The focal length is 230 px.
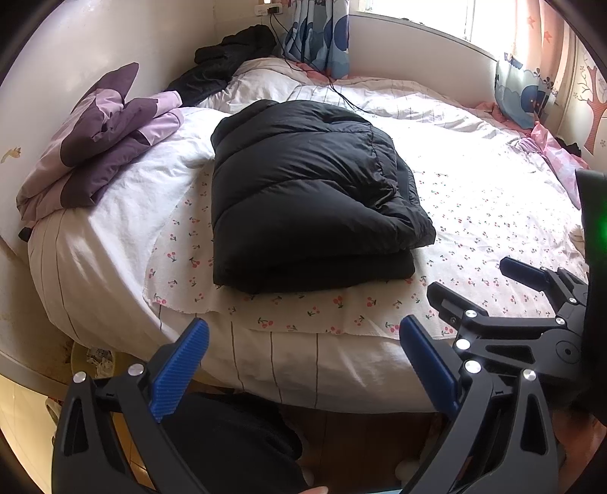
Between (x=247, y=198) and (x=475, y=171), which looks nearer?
(x=247, y=198)

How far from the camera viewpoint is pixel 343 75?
0.878m

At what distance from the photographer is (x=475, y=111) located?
2.687 ft

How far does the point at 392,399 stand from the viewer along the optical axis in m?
0.245

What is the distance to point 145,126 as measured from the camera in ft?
1.033

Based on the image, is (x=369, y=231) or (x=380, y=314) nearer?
(x=369, y=231)

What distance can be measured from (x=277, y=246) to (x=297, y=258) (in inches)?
0.94

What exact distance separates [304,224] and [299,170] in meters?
0.065

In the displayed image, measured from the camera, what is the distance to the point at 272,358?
25.5cm

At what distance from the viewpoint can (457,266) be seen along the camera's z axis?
322 millimetres

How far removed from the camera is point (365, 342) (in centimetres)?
25.2

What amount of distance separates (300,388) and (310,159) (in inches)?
11.04

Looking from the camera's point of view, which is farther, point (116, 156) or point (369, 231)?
point (116, 156)

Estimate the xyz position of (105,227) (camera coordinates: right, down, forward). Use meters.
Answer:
(-0.288, -0.041, 0.243)

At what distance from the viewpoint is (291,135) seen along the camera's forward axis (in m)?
0.274

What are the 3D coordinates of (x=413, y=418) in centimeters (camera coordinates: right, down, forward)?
(34.3, 51.3, 53.9)

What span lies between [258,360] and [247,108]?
16.80 inches
